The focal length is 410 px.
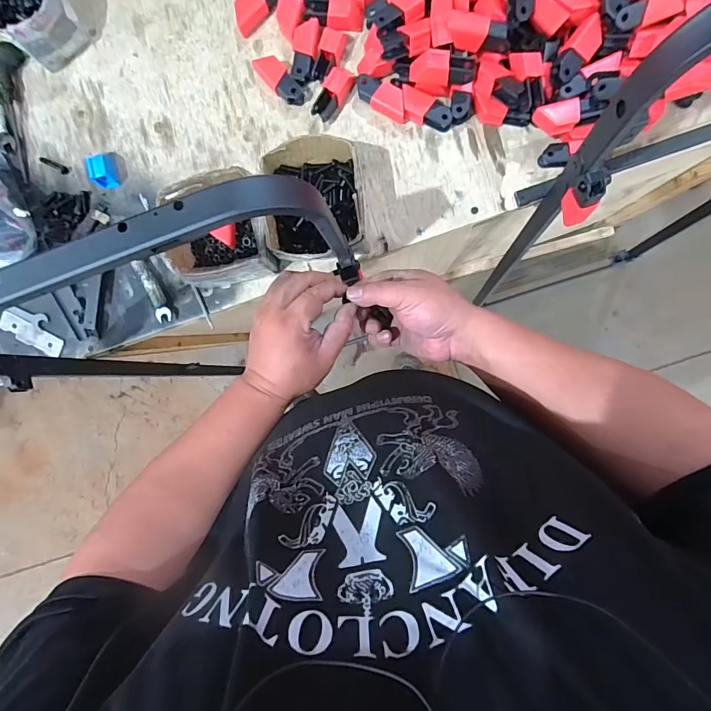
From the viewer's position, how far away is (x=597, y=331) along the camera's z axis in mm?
1367

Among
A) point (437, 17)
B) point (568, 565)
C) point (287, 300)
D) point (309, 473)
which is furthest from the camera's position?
point (437, 17)

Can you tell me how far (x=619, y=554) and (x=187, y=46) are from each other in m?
0.853

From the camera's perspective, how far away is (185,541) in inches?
13.19

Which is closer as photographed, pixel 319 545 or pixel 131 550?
pixel 319 545

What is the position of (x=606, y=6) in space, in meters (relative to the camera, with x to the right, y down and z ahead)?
(0.328, -0.456, 0.537)

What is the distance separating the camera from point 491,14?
0.567 metres

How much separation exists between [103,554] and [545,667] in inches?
12.17

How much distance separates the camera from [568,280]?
1.364 m

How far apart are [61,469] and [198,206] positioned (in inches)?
64.57

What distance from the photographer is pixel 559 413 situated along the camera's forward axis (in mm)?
358

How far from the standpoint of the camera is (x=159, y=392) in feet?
5.015

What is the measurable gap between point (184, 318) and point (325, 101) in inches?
16.02

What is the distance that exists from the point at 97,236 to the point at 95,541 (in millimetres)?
244

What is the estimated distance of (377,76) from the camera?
61.4 centimetres

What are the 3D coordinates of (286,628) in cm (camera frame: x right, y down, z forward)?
(-3.3, 13.3, 20.0)

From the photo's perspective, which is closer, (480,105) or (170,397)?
(480,105)

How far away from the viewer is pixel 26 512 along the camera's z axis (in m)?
1.547

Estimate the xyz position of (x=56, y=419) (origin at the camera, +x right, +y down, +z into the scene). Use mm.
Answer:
(-1117, 240, 1537)

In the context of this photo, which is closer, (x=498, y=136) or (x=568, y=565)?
(x=568, y=565)

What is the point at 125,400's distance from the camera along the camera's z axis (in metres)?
1.546

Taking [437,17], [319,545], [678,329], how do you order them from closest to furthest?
1. [319,545]
2. [437,17]
3. [678,329]

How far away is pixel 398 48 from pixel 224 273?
418 millimetres
